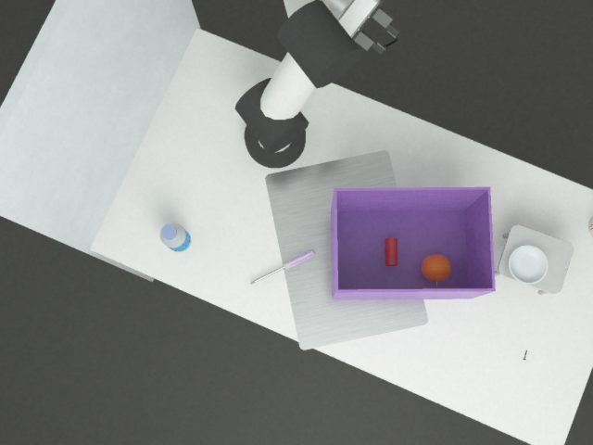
> Estimate the camera's range to the cylinder at [391, 251]. Spell it out.
one hundred sixty-two centimetres
> Based on this photo, what's the distance between the screwdriver at [289, 263] and the point at [67, 60]? Spell it out.
sixty-six centimetres
> How far is the bottle at [175, 237] from the point at [443, 413]? Spell it out.
one hundred fourteen centimetres
> Kindly provide the distance between the bowl at [528, 264] and the cylinder at [391, 251]. Spell it out.
twenty-eight centimetres
> Give me the range from the camera to the bowl at [528, 264]. Spell it out.
one hundred fifty-four centimetres
> What distance is there between the point at [396, 253] and the point at [435, 227]? Spell it out.
eleven centimetres
